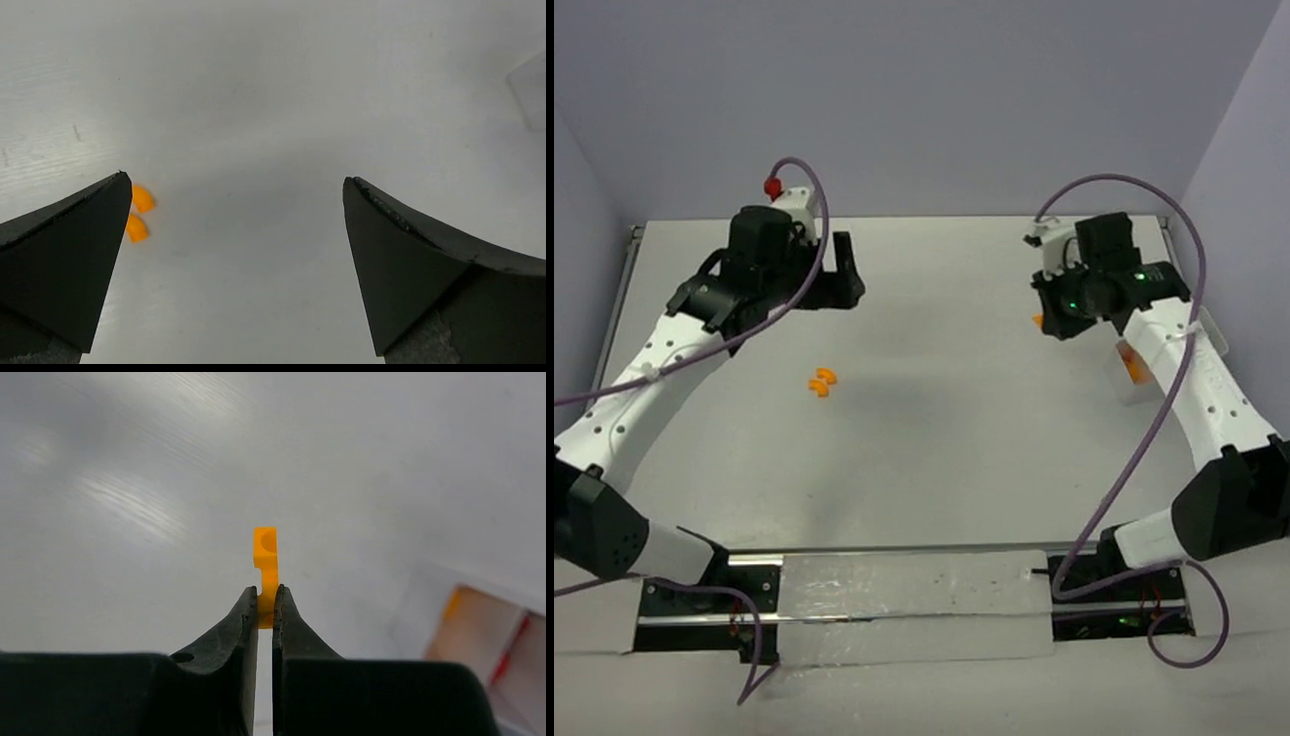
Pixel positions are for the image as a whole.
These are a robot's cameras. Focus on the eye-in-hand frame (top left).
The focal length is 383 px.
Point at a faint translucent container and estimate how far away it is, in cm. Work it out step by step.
Position in the image: (538, 85)
Endpoints: (534, 56), (534, 131)
Apparent size = 131 − 56 = 75 px
Actual size ≈ 10.2 cm
Distance from the camera = focal length × actual size ÷ apparent size = 383 × 10.2 ÷ 75 = 52.1 cm
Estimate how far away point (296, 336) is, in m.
0.405
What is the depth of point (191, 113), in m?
0.394
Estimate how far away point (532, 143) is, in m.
0.520
